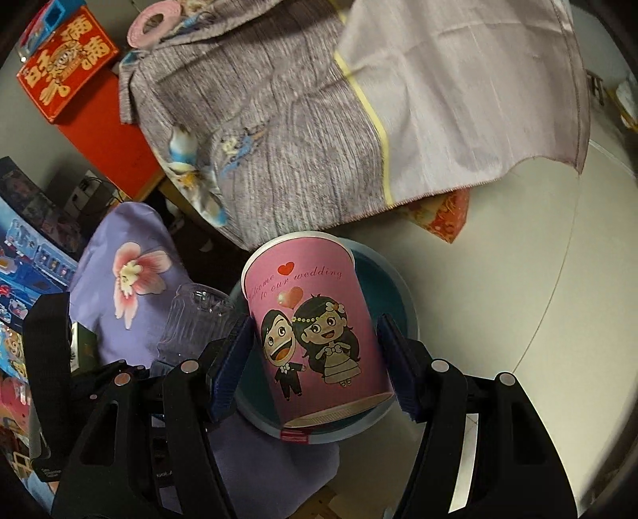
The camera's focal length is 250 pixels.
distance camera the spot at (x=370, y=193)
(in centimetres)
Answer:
33.2 centimetres
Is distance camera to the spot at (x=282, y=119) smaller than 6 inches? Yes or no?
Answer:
No
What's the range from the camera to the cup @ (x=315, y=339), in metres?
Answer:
0.098 metres
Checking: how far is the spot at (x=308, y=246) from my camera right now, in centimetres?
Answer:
12.4 centimetres
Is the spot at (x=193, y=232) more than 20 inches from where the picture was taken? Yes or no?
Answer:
Yes
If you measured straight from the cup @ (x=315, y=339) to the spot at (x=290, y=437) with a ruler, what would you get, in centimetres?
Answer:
16.9 centimetres
